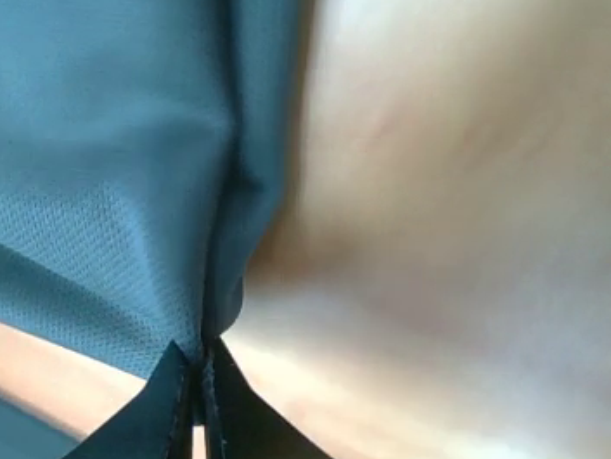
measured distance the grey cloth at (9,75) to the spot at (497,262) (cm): 10
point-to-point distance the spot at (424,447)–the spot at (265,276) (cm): 6
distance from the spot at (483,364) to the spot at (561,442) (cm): 2
